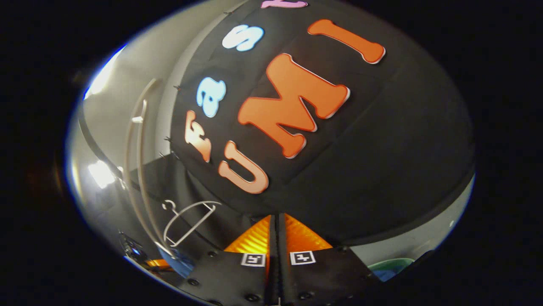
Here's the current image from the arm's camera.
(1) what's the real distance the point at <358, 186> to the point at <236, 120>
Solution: 64 centimeters
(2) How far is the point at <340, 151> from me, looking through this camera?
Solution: 45 centimeters
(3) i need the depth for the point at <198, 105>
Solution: 72 centimeters
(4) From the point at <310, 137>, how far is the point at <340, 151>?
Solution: 13 centimeters
